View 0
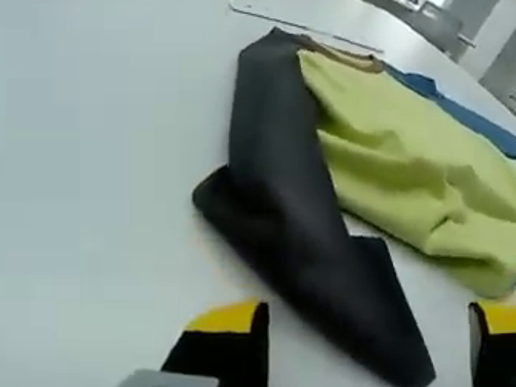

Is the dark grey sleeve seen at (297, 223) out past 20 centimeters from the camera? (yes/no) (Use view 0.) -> no
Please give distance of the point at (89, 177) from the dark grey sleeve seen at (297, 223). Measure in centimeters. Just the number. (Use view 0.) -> 11.1
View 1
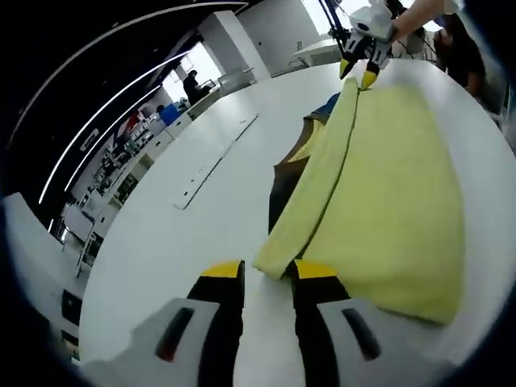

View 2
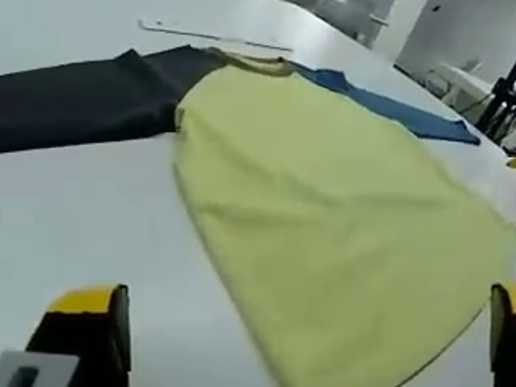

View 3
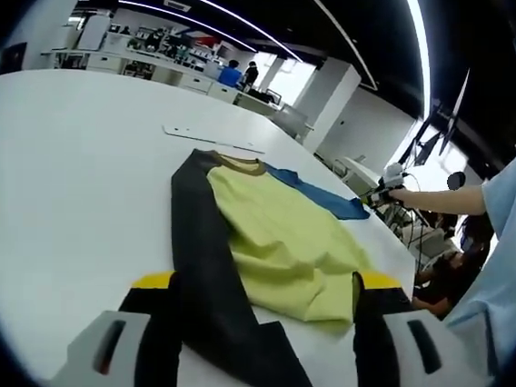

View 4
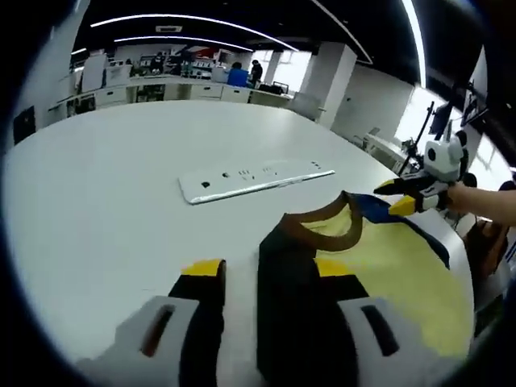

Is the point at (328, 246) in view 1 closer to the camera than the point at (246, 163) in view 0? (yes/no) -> yes
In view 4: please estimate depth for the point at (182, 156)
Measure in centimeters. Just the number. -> 23.7
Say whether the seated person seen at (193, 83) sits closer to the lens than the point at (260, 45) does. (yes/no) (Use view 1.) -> yes
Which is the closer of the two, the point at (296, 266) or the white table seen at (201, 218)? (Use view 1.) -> point at (296, 266)
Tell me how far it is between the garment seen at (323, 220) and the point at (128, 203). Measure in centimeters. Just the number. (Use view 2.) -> 13.4
